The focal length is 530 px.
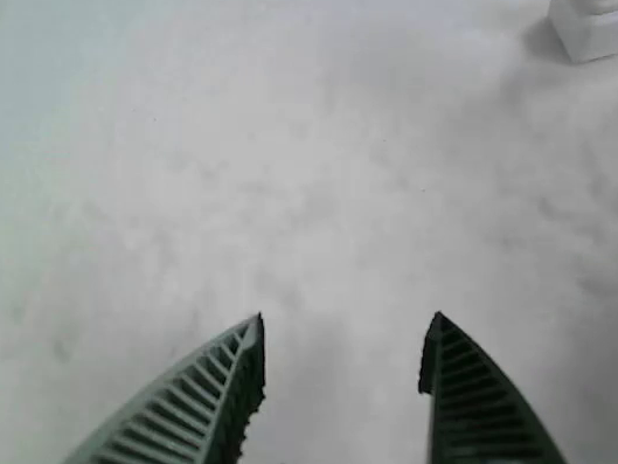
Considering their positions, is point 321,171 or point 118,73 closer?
point 321,171

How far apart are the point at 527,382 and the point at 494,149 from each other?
0.081 metres

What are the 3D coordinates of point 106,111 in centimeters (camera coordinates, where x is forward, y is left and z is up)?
(23.9, 9.2, 5.5)

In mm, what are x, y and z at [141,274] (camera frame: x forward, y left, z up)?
(199, 64, -16)

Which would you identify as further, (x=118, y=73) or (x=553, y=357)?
(x=118, y=73)

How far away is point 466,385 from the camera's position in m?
0.098

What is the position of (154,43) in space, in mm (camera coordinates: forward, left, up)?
(252, 74, 90)

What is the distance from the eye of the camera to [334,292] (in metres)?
0.181

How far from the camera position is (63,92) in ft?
0.821

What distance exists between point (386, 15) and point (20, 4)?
203mm

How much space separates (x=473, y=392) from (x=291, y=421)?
83 mm

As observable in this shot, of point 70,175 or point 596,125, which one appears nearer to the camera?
point 596,125

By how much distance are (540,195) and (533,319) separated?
0.043 m

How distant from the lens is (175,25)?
0.254 metres

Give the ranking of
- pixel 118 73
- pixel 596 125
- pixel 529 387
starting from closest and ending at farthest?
pixel 529 387, pixel 596 125, pixel 118 73

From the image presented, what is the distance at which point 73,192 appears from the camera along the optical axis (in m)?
0.223

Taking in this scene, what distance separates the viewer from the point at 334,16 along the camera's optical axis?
23.5 centimetres

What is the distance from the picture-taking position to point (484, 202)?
18.4cm

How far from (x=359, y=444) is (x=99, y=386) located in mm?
92

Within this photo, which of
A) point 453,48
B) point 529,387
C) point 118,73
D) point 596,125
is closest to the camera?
point 529,387

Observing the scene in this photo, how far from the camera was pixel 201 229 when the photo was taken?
202 millimetres

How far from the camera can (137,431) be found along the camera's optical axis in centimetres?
8.7
